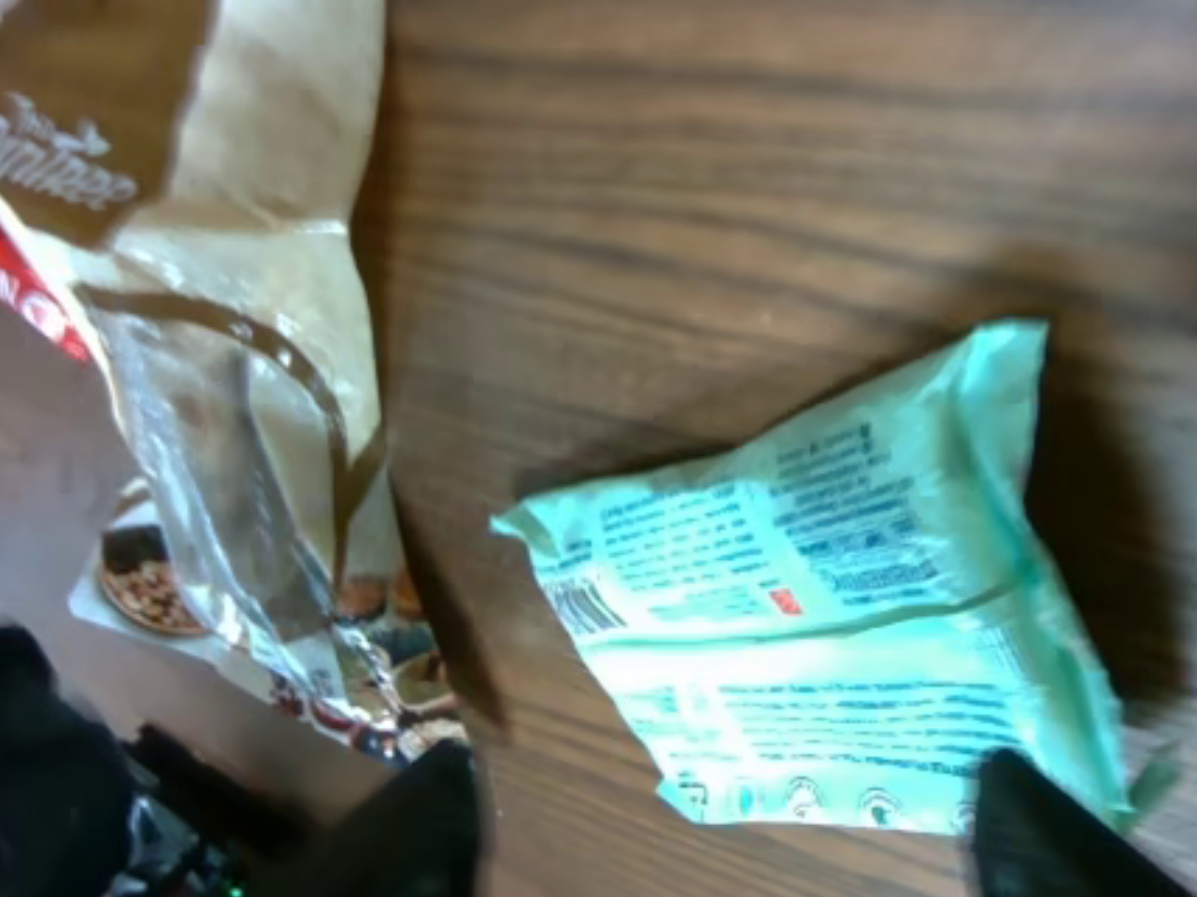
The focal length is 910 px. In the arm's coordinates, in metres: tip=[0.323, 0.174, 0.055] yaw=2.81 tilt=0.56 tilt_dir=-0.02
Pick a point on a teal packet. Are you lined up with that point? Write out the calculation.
Teal packet: pixel (803, 584)
Where the gripper would land: (887, 570)
Offset right in the picture ≈ -0.013 m
Offset up in the picture ≈ -0.010 m
Picture right, in the arm's axes = (cos(yaw), sin(yaw)) = (cos(2.81), sin(2.81)) = (-0.946, 0.326)
Picture up, in the arm's axes = (-sin(yaw), cos(yaw)) = (-0.326, -0.946)
Move = offset right × picture right + offset up × picture up = -0.013 × (-0.946, 0.326) + (-0.010) × (-0.326, -0.946) = (0.016, 0.005) m
Goal = tip + move = (0.323, 0.174) + (0.016, 0.005) = (0.339, 0.179) m
Length of the move = √(0.016² + 0.005²) = 0.017 m
Lined up (within 0.02 m)? 0.017 < 0.02, so yes
